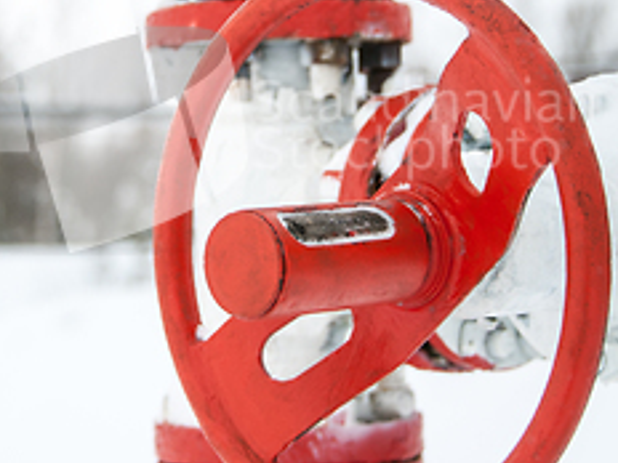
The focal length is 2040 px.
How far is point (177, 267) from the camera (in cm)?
145.4
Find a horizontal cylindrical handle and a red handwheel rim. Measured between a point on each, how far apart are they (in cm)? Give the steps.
Horizontal cylindrical handle: at (320, 259), depth ≈ 127.8 cm
Red handwheel rim: at (576, 240), depth ≈ 127.7 cm
Difference across the image ≈ 16.1 cm
Depth difference = 127.8 − 127.7 = 0.1 cm
Straight-line distance = √(difference across the image² + depth difference²) = √(16.1² + 0.1²) = 16.1 cm
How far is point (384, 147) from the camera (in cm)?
168.7
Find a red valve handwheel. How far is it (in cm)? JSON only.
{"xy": [395, 331], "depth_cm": 139.4}
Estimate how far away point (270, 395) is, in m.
1.387
